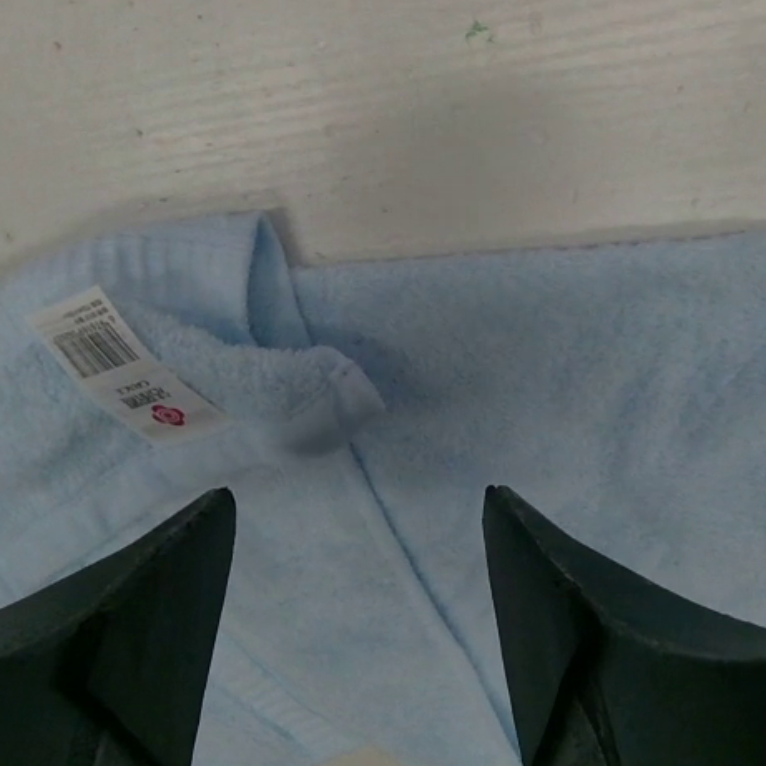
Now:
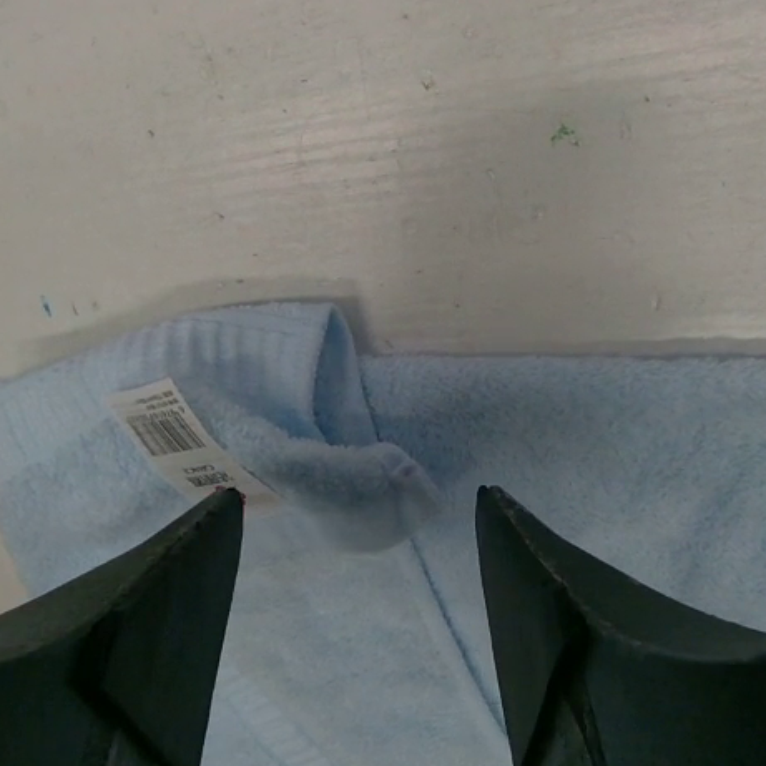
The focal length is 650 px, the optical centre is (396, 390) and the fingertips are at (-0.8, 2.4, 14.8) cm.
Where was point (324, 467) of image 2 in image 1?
[262, 371]
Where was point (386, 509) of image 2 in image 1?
[325, 411]
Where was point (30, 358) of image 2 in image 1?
out of view
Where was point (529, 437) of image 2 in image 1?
[460, 334]
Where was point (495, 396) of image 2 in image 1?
[426, 294]
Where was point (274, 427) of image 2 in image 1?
[209, 336]
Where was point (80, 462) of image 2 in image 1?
[5, 396]
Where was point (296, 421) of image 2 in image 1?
[231, 330]
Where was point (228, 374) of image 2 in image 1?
[158, 290]
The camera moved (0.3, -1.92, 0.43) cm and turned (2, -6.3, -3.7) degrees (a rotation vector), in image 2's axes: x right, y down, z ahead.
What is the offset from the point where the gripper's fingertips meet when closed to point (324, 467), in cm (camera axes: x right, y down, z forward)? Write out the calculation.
Same point in image 1: (262, 371)
Lens distortion: small
Without the rotation = (262, 371) rotated by (-2, 6.3, 3.7) degrees = (336, 388)
Disparity in y = 388 - 467 = -79 px
Pixels from centre = 388 - 390 = -2 px
Depth = (focal length * move down - pixels from centre * move ahead) / disparity = (650 * (-1.92) - (-2) * 0.43) / (-79) = (-1248 - (-0.86)) / (-79) = -1247.14 / (-79) = 15.8 cm
Right of the camera = (x - centre x) * depth / focal length = (324 - 396) * 15.8 / 650 = -1.8 cm
Down from the camera = (y - centre y) * depth / focal length = (467 - 390) * 15.8 / 650 = 1.9 cm
Offset = (right, down, depth) - fingertips = (-1.8, 1.9, 15.8) - (-0.8, 2.4, 14.8) = (-1.0, -0.5, 1.0) cm
Would the fingertips close on that exact spot? maybe
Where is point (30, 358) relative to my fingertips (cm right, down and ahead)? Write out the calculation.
Same point in image 1: out of view, so can't triangulate
Depth by eye ~ 20.8 cm
Right of the camera = (x - centre x) * depth / focal length = (30 - 396) * 20.8 / 650 = -11.7 cm
Down from the camera = (y - centre y) * depth / focal length = (358 - 390) * 20.8 / 650 = -1.0 cm
Offset = (right, down, depth) - fingertips = (-11.7, -1.0, 20.8) - (-0.8, 2.4, 14.8) = (-10.9, -3.4, 6.0) cm
Would the fingertips close on that exact spot? no
